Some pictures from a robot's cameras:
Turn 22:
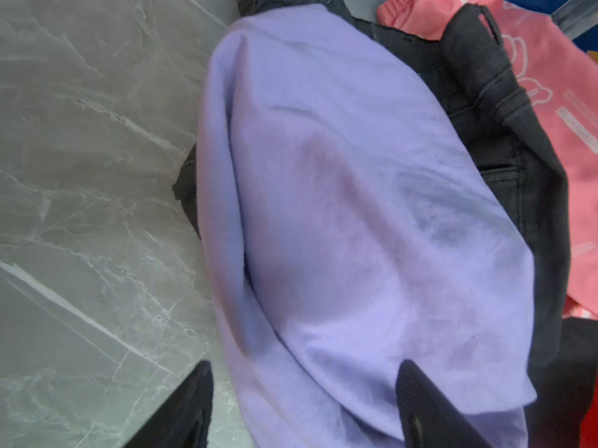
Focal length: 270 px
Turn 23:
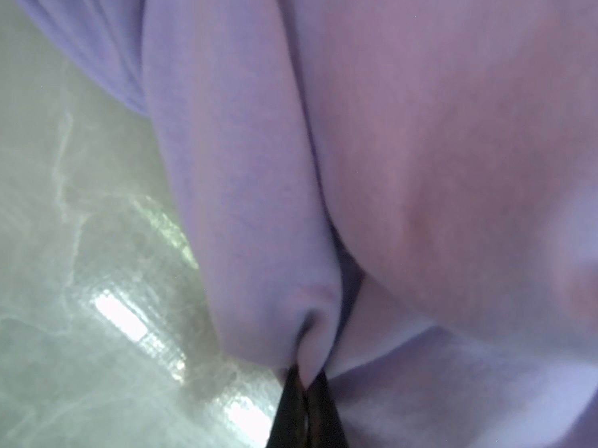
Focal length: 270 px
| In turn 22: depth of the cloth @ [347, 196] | 0.13 m. |
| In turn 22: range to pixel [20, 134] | 0.19 m. |
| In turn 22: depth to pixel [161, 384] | 0.19 m. |
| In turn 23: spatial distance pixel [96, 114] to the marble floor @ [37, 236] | 0.04 m. |
